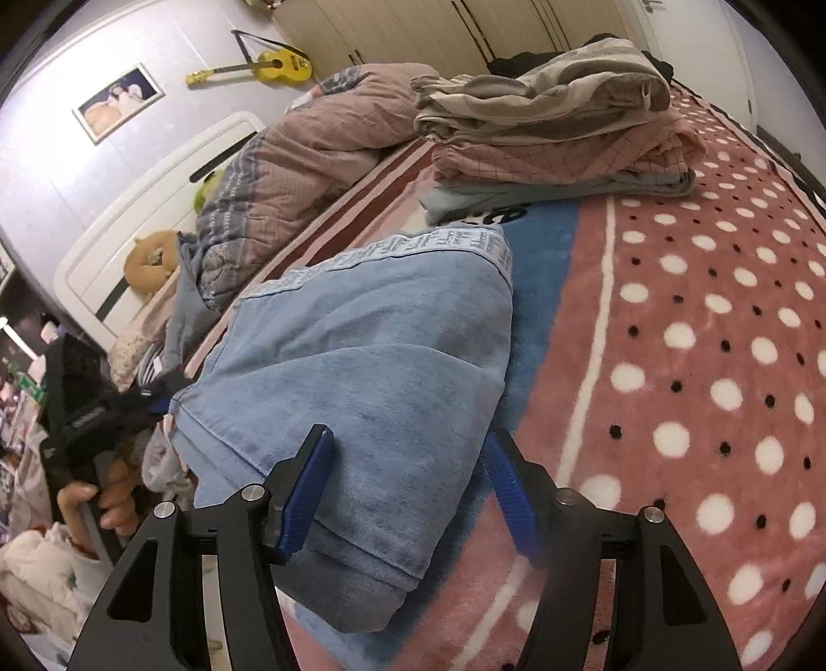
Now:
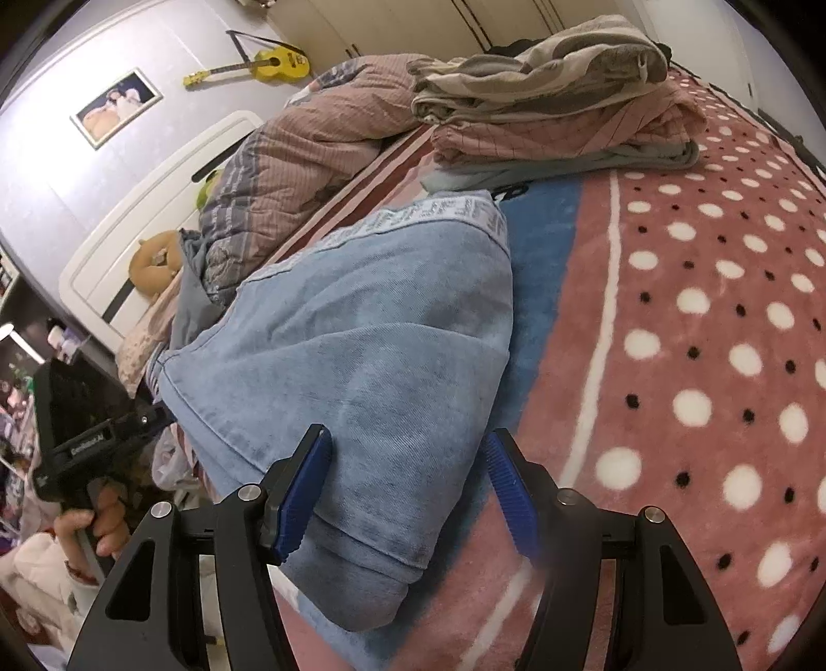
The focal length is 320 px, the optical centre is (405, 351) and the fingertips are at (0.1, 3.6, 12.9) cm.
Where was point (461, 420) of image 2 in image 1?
[462, 444]
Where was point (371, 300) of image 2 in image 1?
[389, 321]
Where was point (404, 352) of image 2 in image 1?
[419, 374]
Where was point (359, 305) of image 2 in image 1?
[376, 325]
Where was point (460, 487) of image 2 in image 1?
[456, 506]
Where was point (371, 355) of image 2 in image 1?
[387, 372]
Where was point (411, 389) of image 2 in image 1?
[423, 411]
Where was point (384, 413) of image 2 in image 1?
[398, 431]
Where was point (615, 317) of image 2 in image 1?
[603, 350]
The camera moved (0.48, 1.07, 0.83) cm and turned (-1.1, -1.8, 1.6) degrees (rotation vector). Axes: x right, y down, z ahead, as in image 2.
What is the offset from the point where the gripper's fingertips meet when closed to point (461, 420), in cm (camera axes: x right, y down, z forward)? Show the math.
Same point in image 1: (462, 444)
Lens distortion: too large to triangulate
Estimated depth ≈ 11.8 cm
Right of the camera = (x - centre x) × depth / focal length = (461 - 405) × 11.8 / 320 = 2.1 cm
Down from the camera = (y - centre y) × depth / focal length = (420 - 351) × 11.8 / 320 = 2.5 cm
Offset = (right, down, depth) - fingertips = (2.1, 2.5, 11.8) - (0.1, 3.6, 12.9) = (2.0, -1.1, -1.1) cm
Would closing now pinch that exact spot? maybe
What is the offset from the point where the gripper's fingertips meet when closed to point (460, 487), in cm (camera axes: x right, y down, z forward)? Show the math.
Same point in image 1: (456, 506)
Lens distortion: too large to triangulate
Estimated depth ≈ 11.7 cm
Right of the camera ≈ 2.2 cm
Down from the camera ≈ 5.4 cm
Offset = (right, down, depth) - fingertips = (2.2, 5.4, 11.7) - (0.1, 3.6, 12.9) = (2.1, 1.8, -1.2) cm
Would closing now pinch that exact spot? maybe
